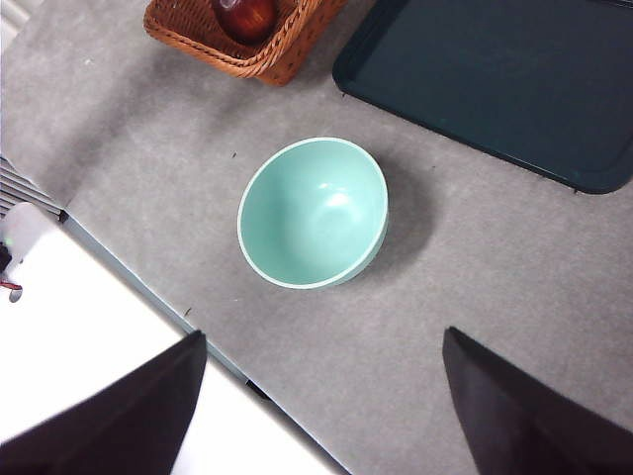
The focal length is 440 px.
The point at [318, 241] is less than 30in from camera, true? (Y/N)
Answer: Y
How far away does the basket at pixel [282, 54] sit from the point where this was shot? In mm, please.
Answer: 395mm
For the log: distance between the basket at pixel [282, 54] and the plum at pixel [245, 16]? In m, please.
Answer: 0.085m
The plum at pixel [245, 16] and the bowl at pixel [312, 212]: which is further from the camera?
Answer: the plum
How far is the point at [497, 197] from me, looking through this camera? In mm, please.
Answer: 338mm
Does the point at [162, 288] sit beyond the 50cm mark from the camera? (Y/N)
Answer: N
